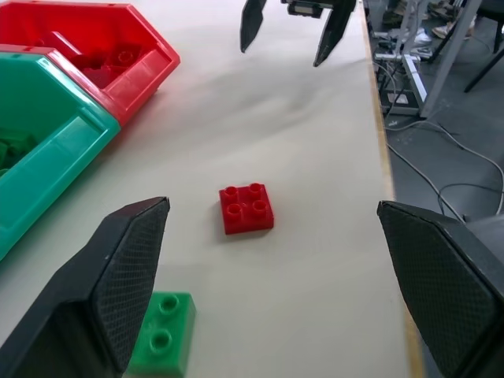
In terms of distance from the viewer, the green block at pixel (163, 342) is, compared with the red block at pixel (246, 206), closer.
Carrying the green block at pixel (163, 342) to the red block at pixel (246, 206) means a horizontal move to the right in the frame.
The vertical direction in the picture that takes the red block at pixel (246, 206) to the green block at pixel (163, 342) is down.
